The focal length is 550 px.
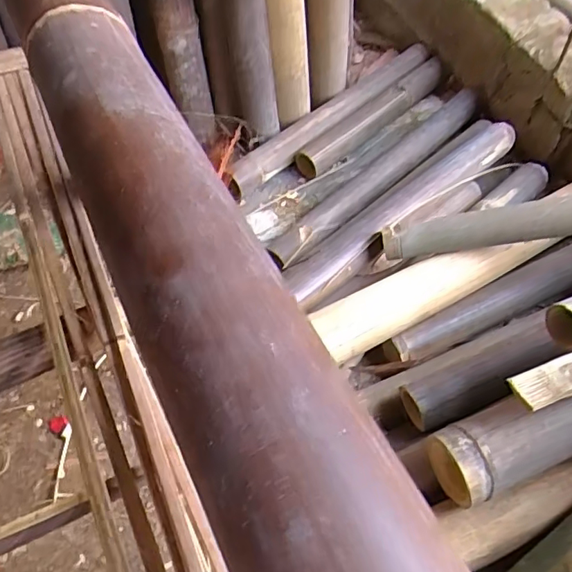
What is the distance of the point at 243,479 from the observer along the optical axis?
0.576ft

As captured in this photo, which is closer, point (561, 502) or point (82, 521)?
point (561, 502)

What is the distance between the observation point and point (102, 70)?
29.1 cm

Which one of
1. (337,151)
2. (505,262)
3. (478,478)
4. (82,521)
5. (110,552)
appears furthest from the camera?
(337,151)

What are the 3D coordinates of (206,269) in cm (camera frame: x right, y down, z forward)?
(-3.1, -0.6, 21.4)

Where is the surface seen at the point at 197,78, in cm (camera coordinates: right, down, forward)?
(-17.1, -40.1, 105.9)

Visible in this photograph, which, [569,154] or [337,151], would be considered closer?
[569,154]

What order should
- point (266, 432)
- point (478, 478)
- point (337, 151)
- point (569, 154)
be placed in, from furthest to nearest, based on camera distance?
1. point (337, 151)
2. point (569, 154)
3. point (478, 478)
4. point (266, 432)

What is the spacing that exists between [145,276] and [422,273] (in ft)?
2.056

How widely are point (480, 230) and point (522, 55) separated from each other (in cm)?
45.0

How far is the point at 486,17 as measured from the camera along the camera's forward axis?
108.9cm

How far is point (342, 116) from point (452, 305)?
50.0 centimetres

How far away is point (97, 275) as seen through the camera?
20.96 inches

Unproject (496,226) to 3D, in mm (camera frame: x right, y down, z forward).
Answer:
(296, -84, 769)

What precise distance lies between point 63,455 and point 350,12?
1.006 meters

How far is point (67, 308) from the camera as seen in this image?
1.710 feet

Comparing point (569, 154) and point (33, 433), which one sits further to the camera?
point (569, 154)

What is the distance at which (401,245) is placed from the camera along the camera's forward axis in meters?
0.802

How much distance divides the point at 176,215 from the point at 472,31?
112.0 cm

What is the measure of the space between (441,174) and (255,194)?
35.2 cm

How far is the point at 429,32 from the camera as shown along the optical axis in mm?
1285

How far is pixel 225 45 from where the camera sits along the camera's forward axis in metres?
1.043

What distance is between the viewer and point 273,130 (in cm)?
112.9
